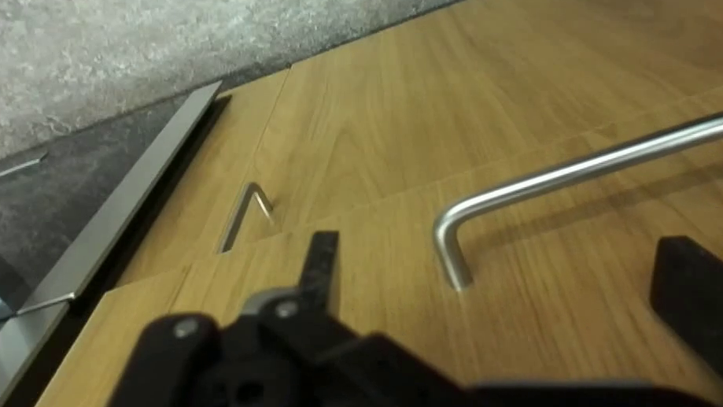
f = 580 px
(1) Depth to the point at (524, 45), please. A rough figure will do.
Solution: Depth: 54 cm.
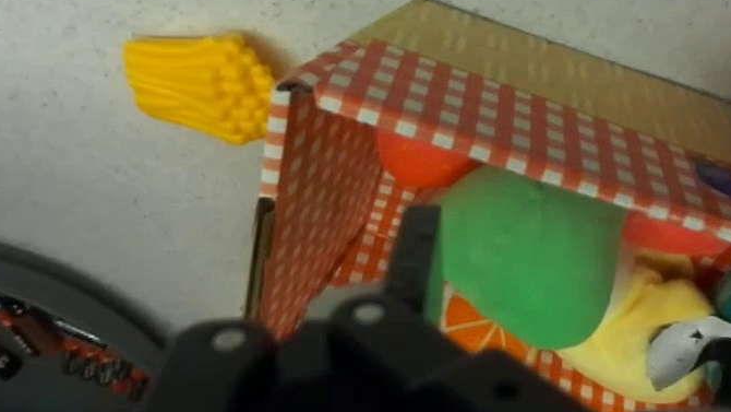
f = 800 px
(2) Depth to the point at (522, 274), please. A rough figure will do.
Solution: Depth: 26 cm.
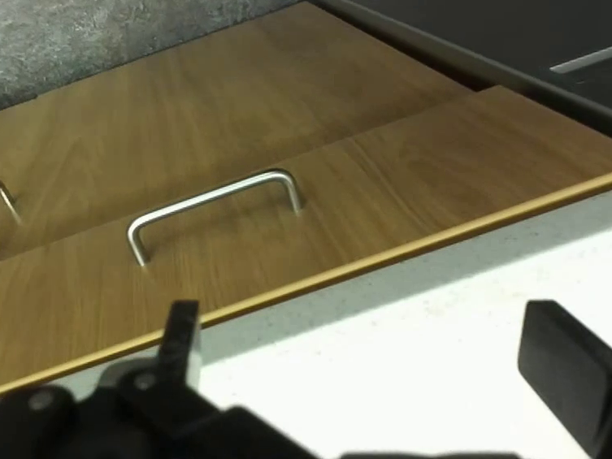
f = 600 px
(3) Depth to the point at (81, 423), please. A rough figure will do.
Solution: Depth: 11 cm.
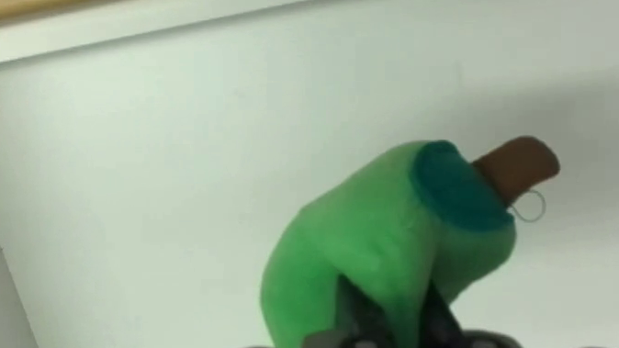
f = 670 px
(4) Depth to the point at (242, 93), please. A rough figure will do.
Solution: Depth: 31 cm.
